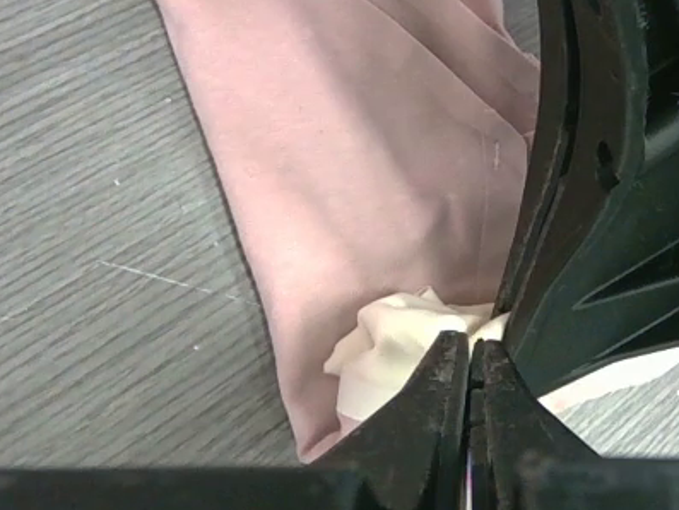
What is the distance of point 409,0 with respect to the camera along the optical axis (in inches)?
8.05

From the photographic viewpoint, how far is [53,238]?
0.599 feet

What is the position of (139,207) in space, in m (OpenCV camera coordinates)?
(-0.046, -0.011, 0.187)

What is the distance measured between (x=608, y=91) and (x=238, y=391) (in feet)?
0.39

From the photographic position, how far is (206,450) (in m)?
0.19

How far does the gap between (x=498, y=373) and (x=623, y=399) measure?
0.12m

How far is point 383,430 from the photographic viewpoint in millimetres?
93

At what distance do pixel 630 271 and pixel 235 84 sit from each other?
0.349 feet

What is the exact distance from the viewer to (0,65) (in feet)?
0.60

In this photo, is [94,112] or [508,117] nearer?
[94,112]

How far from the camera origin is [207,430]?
0.19m

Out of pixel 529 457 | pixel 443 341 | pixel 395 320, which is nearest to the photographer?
pixel 529 457

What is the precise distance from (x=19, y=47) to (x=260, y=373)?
3.67 inches

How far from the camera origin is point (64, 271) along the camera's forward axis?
183mm

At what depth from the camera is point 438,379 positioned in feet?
0.37

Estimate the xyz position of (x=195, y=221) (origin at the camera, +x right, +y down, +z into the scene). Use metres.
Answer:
(-0.034, -0.008, 0.190)

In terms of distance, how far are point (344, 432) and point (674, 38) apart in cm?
12.7

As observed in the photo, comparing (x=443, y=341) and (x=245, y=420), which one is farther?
(x=245, y=420)

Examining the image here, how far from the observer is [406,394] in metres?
0.11

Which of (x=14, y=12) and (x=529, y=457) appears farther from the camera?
(x=14, y=12)

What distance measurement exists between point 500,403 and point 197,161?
114 mm

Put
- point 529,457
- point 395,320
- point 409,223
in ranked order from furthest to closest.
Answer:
1. point 409,223
2. point 395,320
3. point 529,457

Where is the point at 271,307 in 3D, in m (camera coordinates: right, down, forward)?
(-0.016, 0.013, 0.189)
